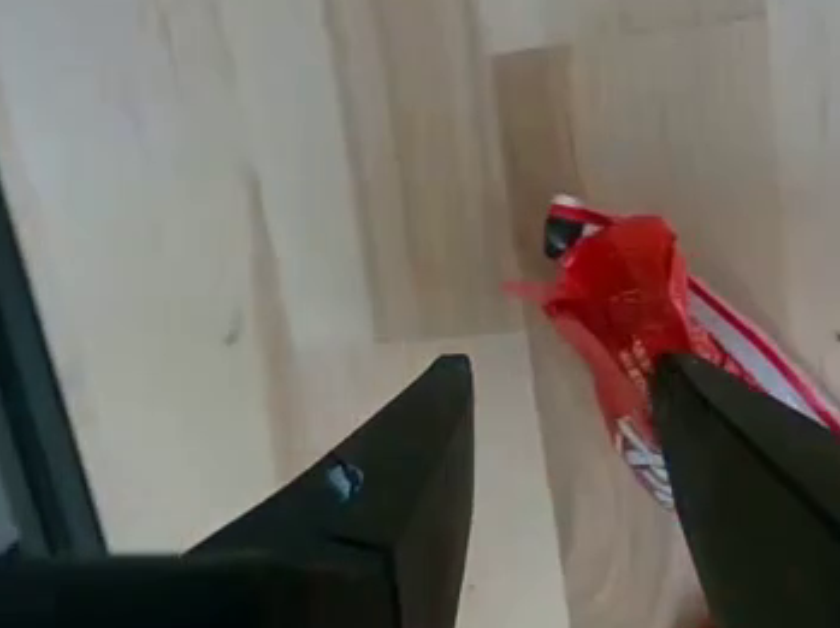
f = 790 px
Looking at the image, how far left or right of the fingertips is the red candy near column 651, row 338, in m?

right: 0.011 metres

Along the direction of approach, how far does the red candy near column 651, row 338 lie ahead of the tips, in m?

0.015 metres

